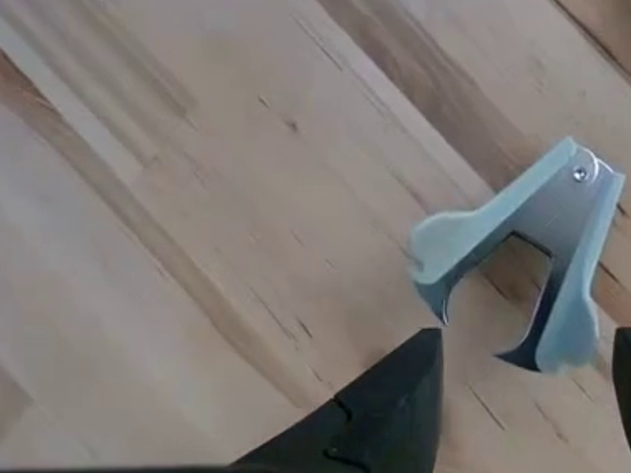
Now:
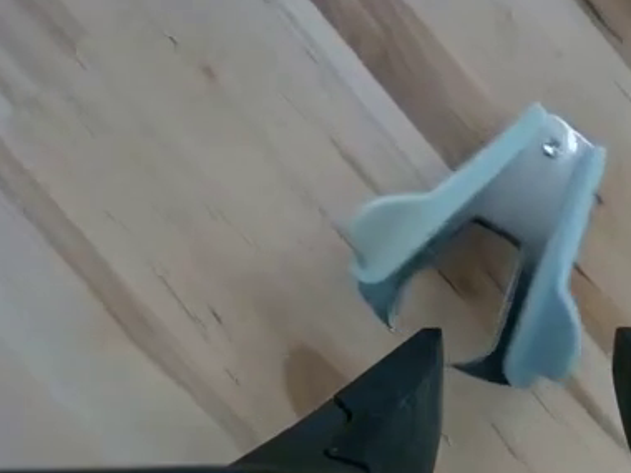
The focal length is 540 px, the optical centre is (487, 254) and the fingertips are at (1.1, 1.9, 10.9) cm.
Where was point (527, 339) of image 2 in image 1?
[555, 333]
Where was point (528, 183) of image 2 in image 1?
[559, 203]
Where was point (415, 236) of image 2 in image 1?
[463, 245]
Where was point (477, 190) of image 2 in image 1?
[515, 208]
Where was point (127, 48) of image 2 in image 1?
[229, 112]
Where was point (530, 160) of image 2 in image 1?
[560, 184]
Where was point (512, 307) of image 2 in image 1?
[541, 306]
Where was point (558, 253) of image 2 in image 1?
[583, 260]
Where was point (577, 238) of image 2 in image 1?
[599, 248]
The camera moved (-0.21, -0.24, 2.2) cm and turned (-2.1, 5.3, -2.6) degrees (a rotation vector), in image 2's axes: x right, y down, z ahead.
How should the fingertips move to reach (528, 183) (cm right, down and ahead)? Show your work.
In image 1: (559, 203)
Lens distortion: small
With the camera's turn undone = (559, 203) rotated by (2.1, -5.3, 2.6) degrees = (512, 186)
Shift in x = 512 - 528 = -16 px
Pixels from centre = 512 - 487 = 25 px
Depth = (focal length * move right - pixels from centre * move ahead) / shift = (540 * (-0.21) - 25 * 2.2) / (-16) = (-113.4 - 55) / (-16) = -168.4 / (-16) = 10.5 cm
Right of the camera = (x - centre x) * depth / focal length = (528 - 487) * 10.5 / 540 = 0.8 cm
Down from the camera = (y - centre y) * depth / focal length = (183 - 254) * 10.5 / 540 = -1.4 cm
Offset = (right, down, depth) - fingertips = (0.8, -1.4, 10.5) - (1.1, 1.9, 10.9) = (-0.3, -3.3, -0.4) cm
Between the fingers? no
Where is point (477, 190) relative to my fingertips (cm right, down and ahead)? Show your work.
In image 1: (515, 208)
Lens distortion: small
With the camera's turn undone = (515, 208) rotated by (2.1, -5.3, 2.6) degrees = (468, 188)
Shift in x = 468 - 477 = -9 px, too small to triangulate
Estimated depth ~ 10.7 cm
Right of the camera = (x - centre x) * depth / focal length = (477 - 487) * 10.7 / 540 = -0.2 cm
Down from the camera = (y - centre y) * depth / focal length = (190 - 254) * 10.7 / 540 = -1.3 cm
Offset = (right, down, depth) - fingertips = (-0.2, -1.3, 10.7) - (1.1, 1.9, 10.9) = (-1.3, -3.2, -0.2) cm
Between the fingers? no
